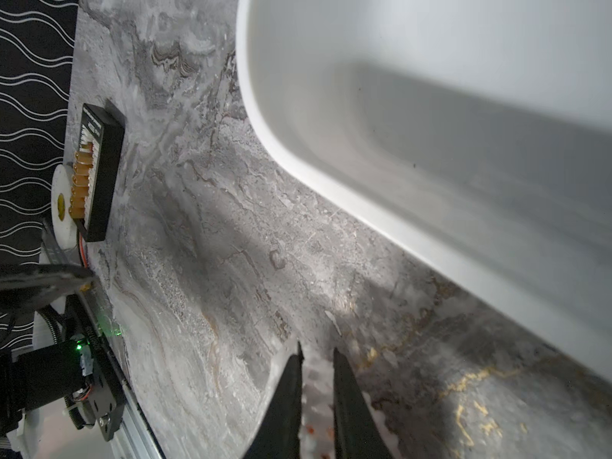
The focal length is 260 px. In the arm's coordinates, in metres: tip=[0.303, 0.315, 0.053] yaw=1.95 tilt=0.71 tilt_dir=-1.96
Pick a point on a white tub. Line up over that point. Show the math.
White tub: at (493, 126)
Spot straight below the gripper: (366, 330)
Gap right in the picture: about 0.054 m
Gap up in the picture: about 0.087 m
Picture right, in the arm's axes = (cos(yaw), sin(yaw)) = (cos(1.95), sin(1.95)) = (-0.370, 0.929)
Picture up, in the arm's axes = (-sin(yaw), cos(yaw)) = (-0.929, -0.370)
Move = gap right * picture right + gap up * picture up = 0.054 * (-0.370, 0.929) + 0.087 * (-0.929, -0.370) = (-0.101, 0.018) m
New position = tip + move = (0.303, 0.315) + (-0.101, 0.018) = (0.202, 0.333) m
Length of the move = sqrt((-0.101)^2 + 0.018^2) = 0.103 m
Lined up to begin with (within 0.02 m)? 0.103 >= 0.02, so no
